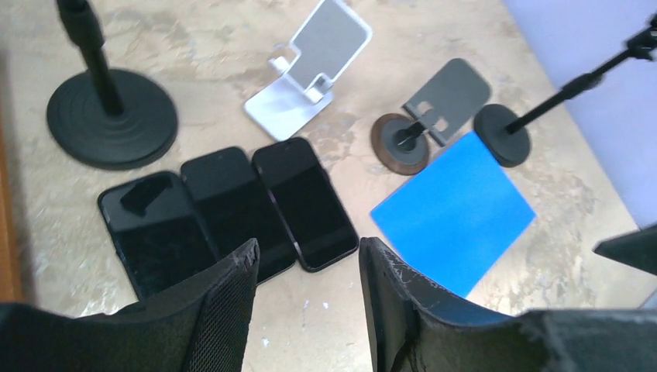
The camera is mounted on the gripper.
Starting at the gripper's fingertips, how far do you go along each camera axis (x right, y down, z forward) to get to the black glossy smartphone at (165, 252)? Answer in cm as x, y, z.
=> (-14.8, 3.3, 15.8)
